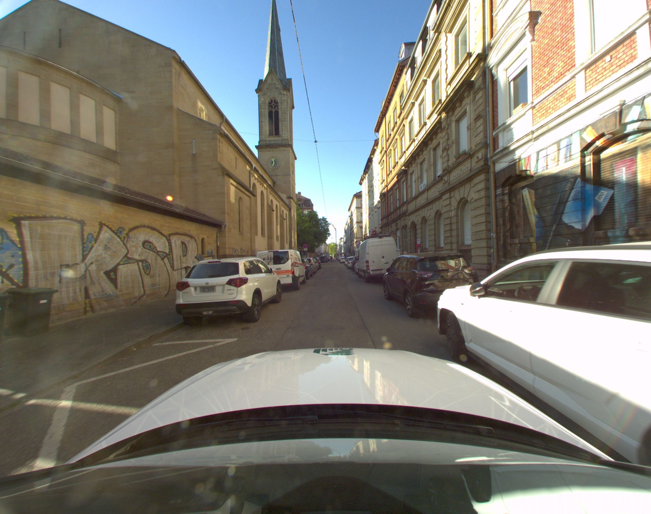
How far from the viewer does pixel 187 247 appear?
10.9m

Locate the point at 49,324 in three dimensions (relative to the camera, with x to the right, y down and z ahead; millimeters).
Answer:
(-5891, 1425, 5109)

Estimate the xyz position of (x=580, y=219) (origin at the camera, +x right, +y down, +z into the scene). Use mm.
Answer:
(5979, -840, 5823)

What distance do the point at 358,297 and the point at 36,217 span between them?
28.8 feet

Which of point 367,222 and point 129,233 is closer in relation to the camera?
point 129,233

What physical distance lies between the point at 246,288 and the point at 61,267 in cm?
459

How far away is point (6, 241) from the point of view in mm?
4852

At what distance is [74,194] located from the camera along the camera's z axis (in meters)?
6.17

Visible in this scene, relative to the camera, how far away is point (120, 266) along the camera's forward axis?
745 cm

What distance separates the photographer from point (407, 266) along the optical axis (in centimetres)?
666

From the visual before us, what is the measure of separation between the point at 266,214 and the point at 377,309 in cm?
2013

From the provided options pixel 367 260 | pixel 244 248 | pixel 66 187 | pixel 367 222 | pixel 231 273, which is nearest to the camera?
pixel 231 273

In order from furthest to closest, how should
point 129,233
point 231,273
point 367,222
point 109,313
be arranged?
point 367,222, point 129,233, point 109,313, point 231,273

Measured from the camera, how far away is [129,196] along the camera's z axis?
730 centimetres

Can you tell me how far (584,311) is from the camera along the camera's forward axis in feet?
5.70

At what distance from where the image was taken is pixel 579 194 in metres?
5.81

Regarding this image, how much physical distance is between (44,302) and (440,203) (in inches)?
585

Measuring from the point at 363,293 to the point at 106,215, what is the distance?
879 centimetres

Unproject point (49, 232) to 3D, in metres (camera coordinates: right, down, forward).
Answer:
(-6.47, -0.53, 5.62)

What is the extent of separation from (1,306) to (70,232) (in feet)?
7.42

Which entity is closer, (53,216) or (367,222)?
(53,216)

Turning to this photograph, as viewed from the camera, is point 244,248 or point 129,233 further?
point 244,248

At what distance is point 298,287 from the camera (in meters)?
11.5
